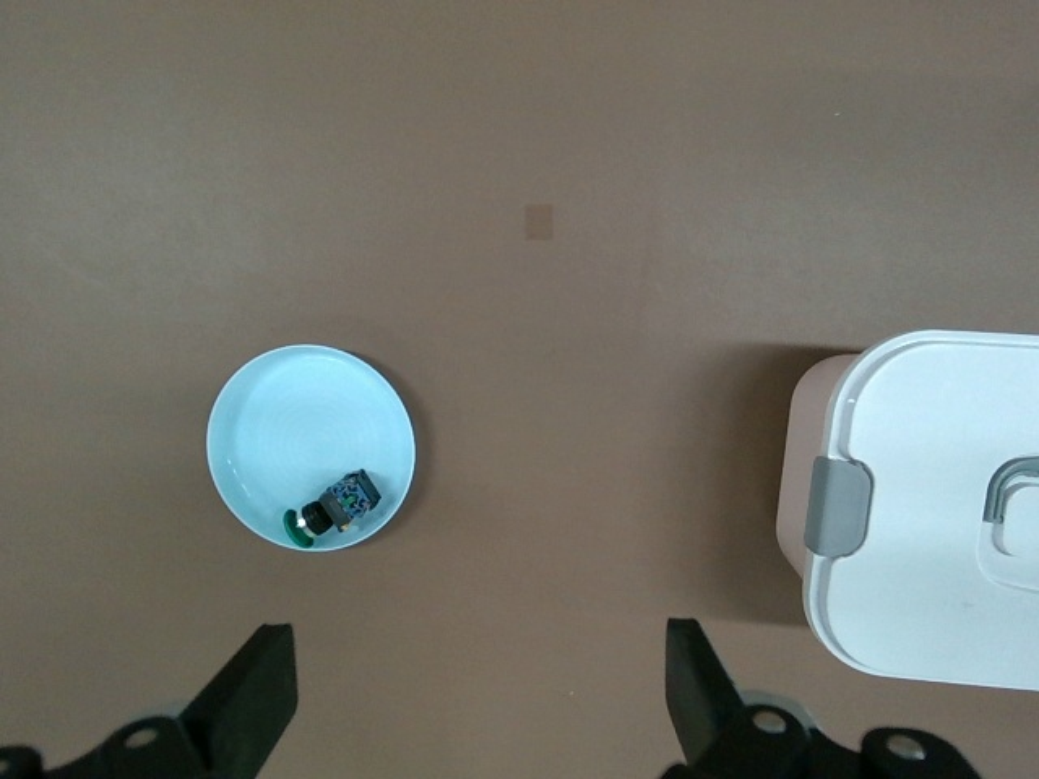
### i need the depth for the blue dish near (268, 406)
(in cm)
56.4

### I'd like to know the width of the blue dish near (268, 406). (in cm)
18.6

